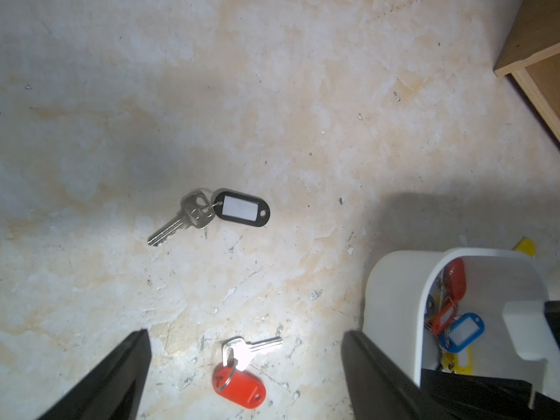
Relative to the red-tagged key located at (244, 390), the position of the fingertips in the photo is higher.
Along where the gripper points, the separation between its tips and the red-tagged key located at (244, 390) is 4.6 cm.
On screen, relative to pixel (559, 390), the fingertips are higher.
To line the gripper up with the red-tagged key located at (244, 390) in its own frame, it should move 0.8 cm to the left and 12.3 cm down.
